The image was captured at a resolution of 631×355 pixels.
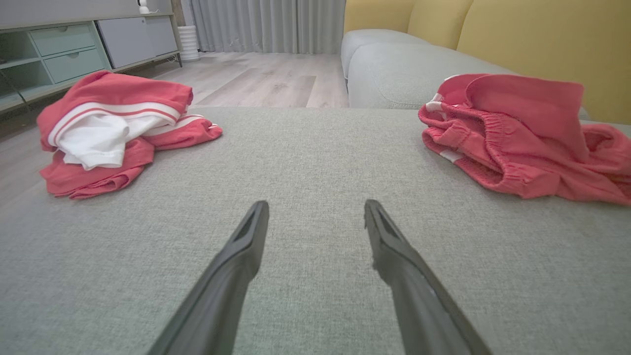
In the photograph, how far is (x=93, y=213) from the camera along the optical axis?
20.0cm

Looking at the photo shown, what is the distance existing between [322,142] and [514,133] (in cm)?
18.4

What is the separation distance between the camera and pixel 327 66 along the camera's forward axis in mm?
2597

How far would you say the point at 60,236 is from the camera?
7.16 inches

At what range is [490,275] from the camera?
15.2 centimetres

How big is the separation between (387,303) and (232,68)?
2.799 metres

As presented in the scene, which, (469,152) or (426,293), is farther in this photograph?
(469,152)

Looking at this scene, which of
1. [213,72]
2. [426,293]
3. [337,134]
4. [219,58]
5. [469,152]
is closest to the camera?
[426,293]

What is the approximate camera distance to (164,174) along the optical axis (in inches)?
9.49

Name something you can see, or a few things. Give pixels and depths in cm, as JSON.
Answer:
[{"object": "low cabinet", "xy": [58, 54], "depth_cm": 133.8}]

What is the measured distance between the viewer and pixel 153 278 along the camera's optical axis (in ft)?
0.505

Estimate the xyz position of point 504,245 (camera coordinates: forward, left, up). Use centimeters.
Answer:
(16.7, -13.3, -4.1)

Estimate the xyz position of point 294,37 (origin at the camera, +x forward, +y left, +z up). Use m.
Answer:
(3.284, 0.299, 2.079)

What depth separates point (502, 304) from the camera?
139 millimetres

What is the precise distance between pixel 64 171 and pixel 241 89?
5.909 feet

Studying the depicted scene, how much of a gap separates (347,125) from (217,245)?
22.8 cm

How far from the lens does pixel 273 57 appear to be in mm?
3036

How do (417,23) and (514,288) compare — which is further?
(417,23)
